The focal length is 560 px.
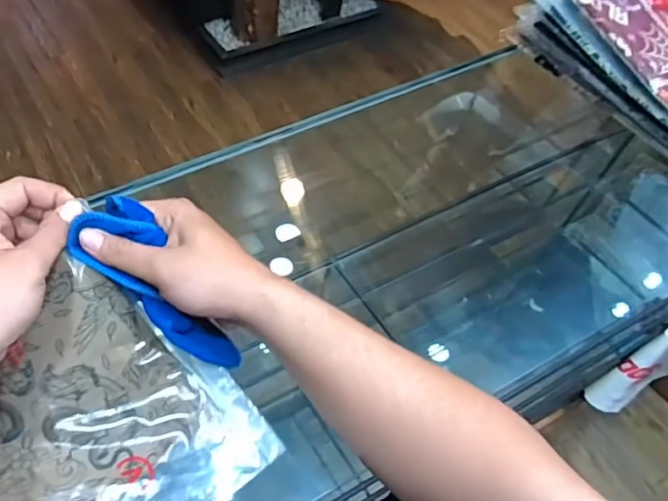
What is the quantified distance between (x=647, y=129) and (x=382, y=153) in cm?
179.0

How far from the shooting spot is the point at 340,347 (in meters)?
0.405

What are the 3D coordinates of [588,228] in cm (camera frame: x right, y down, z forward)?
(71.3, -5.1, 177.9)

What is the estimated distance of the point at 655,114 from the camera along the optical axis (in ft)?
2.529

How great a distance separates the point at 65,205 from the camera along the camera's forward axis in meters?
0.400

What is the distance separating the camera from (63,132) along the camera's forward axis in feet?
7.925

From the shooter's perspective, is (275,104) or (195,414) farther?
(275,104)

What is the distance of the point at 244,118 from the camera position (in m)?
2.830

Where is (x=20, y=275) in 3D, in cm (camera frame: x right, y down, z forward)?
(-20.8, 1.6, 34.4)

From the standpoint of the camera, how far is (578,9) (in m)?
0.808

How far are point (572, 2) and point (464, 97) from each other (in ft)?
3.373

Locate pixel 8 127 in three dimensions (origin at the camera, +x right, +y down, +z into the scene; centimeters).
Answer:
(-149.0, -56.5, 242.4)

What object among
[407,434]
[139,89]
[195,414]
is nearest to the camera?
[407,434]

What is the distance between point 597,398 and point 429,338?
0.498 m

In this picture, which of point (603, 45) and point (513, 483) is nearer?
point (513, 483)

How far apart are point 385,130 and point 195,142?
0.833 m

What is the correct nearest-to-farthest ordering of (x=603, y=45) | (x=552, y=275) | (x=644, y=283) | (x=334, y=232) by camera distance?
(x=603, y=45) → (x=644, y=283) → (x=552, y=275) → (x=334, y=232)

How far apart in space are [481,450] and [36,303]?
0.313m

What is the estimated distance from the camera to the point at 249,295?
406 millimetres

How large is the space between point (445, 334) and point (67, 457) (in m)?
1.688

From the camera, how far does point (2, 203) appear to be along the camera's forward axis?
366 millimetres

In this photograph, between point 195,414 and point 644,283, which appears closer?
point 195,414

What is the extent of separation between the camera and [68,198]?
0.405m
